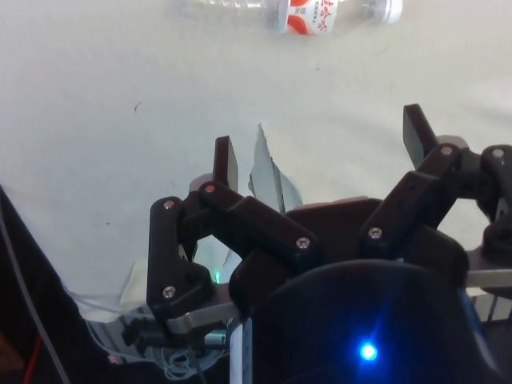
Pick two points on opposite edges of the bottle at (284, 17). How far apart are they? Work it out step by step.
Real size ≈ 21.8 cm
Opposite edges: (194, 17), (399, 17)
Size in pixels = 399 - 194 = 205 px
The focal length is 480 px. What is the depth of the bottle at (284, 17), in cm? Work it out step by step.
Depth = focal length * real size / size in pixels = 480 * 21.8 / 205 = 51.0 cm
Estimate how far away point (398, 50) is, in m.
0.571
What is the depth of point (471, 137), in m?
0.654
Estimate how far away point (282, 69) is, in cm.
58.1
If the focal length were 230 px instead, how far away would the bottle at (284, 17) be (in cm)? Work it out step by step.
Depth = focal length * real size / size in pixels = 230 * 21.8 / 205 = 24.5 cm
